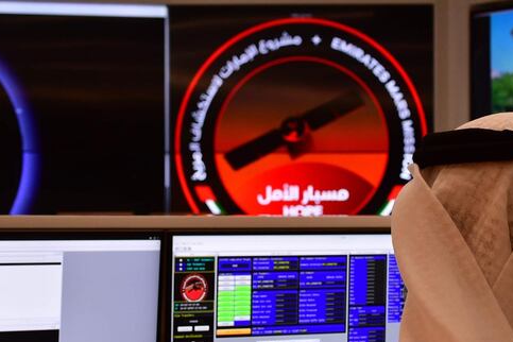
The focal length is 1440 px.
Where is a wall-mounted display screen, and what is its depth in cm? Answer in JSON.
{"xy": [297, 106], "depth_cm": 471.9}
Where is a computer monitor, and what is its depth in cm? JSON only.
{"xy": [274, 338], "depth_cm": 222.2}
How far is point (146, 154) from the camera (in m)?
4.609
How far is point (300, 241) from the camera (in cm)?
222.3
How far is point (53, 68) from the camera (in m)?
4.558
